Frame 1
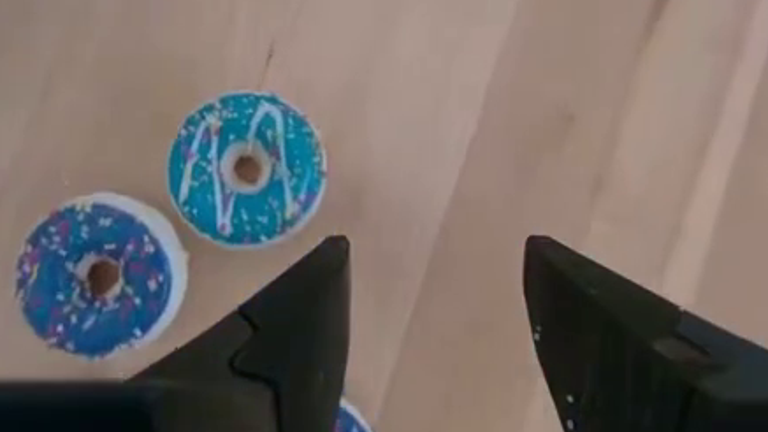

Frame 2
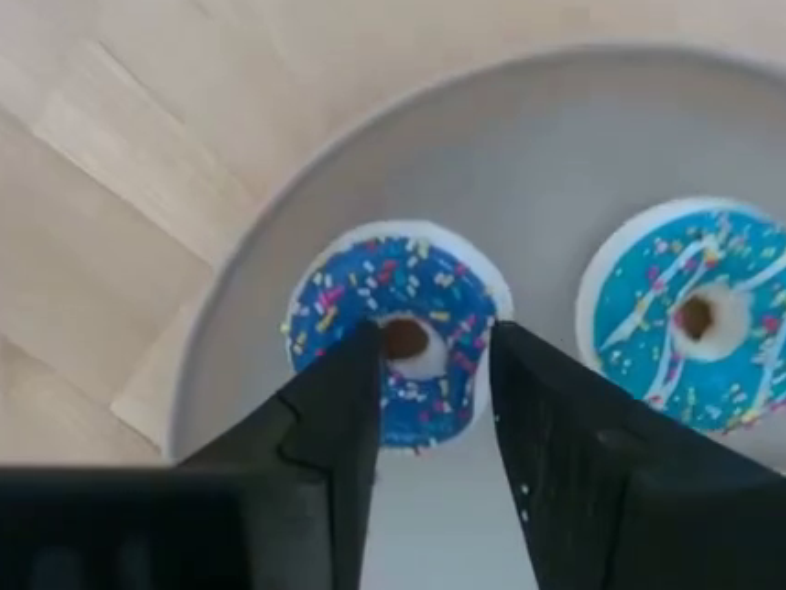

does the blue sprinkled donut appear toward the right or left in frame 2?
right
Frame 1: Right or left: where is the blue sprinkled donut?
left
